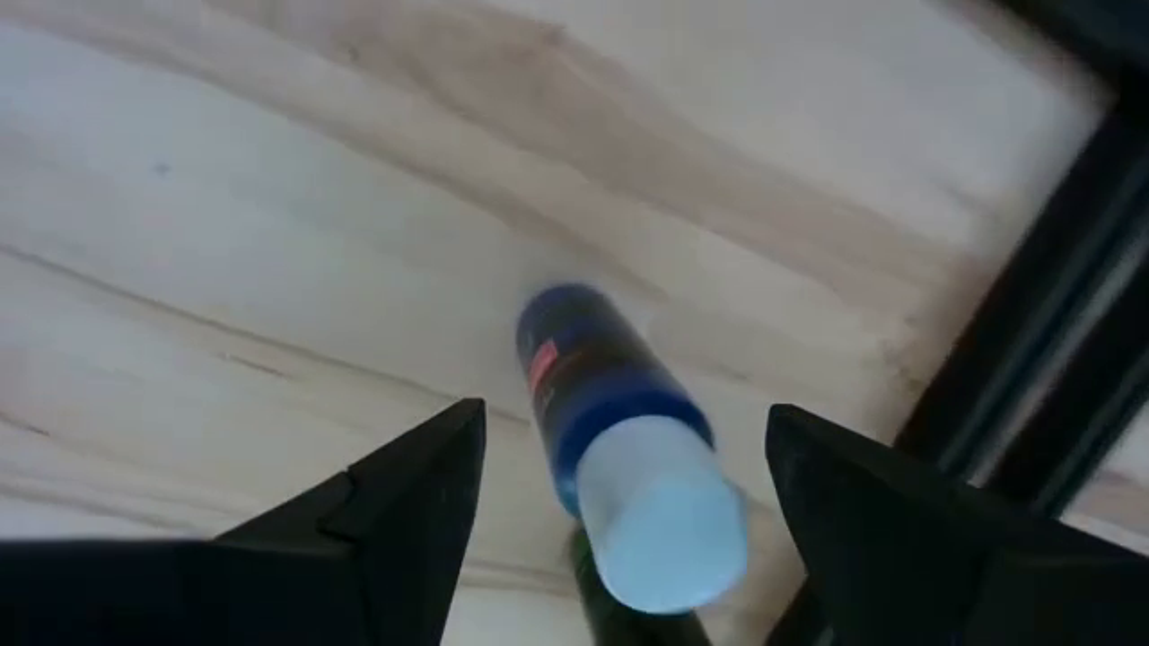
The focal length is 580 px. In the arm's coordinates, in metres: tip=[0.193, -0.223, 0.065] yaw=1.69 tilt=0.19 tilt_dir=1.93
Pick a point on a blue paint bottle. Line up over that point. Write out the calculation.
Blue paint bottle: at (620, 440)
Where the gripper would land: (633, 426)
Gap right in the picture ≈ -0.003 m
Gap up in the picture ≈ -0.001 m
Picture right, in the arm's axes = (cos(yaw), sin(yaw)) = (cos(1.69), sin(1.69)) = (-0.119, 0.993)
Picture up, in the arm's axes = (-sin(yaw), cos(yaw)) = (-0.993, -0.119)
Move = gap right * picture right + gap up * picture up = -0.003 * (-0.119, 0.993) + (-0.001) * (-0.993, -0.119) = (0.001, -0.003) m
Goal = tip + move = (0.193, -0.223) + (0.001, -0.003) = (0.194, -0.226) m
Distance to move = sqrt(0.001^2 + (-0.003)^2) = 0.003 m
Lined up to begin with (within 0.02 m)? 0.003 < 0.02, so yes
